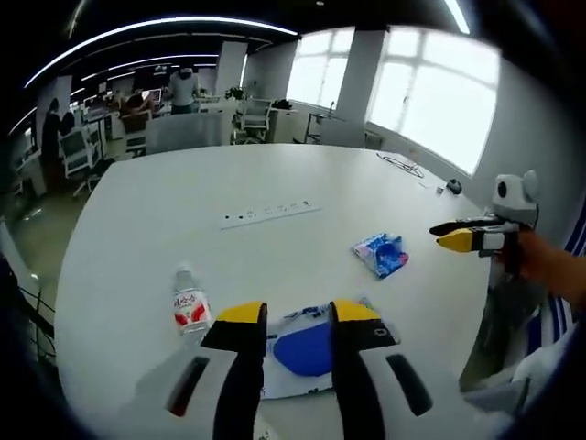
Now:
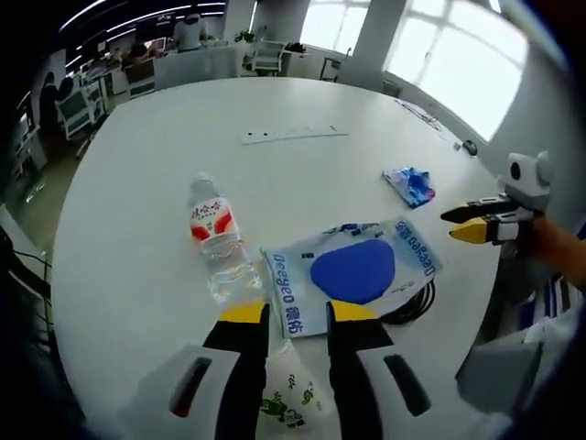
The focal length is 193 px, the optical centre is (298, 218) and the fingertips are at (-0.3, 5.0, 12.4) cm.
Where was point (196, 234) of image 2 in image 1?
[178, 319]
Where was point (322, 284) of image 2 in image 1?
[284, 361]
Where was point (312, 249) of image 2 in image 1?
[276, 331]
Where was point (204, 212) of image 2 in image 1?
[183, 302]
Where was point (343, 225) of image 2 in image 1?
[304, 308]
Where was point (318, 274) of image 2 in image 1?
[280, 353]
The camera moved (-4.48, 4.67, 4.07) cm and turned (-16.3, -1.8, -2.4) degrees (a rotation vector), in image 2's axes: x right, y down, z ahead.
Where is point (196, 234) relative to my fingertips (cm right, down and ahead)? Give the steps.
In image 1: (178, 319)
Lens distortion: too large to triangulate
Depth by eye ≈ 17.1 cm
Right of the camera ≈ -10.0 cm
Down from the camera ≈ 1.5 cm
Offset = (right, down, depth) − fingertips = (-10.0, 1.5, 17.1) − (-0.3, 5.0, 12.4) = (-9.7, -3.5, 4.7) cm
Is that point where the fingertips would close? no
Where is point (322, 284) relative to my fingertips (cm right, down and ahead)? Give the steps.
In image 1: (284, 361)
Lens distortion: too large to triangulate
Depth by eye ≈ 20.3 cm
Right of the camera ≈ 2.7 cm
Down from the camera ≈ 7.3 cm
Offset = (right, down, depth) − fingertips = (2.7, 7.3, 20.3) − (-0.3, 5.0, 12.4) = (3.0, 2.3, 7.9) cm
Is that point where the fingertips would close? no
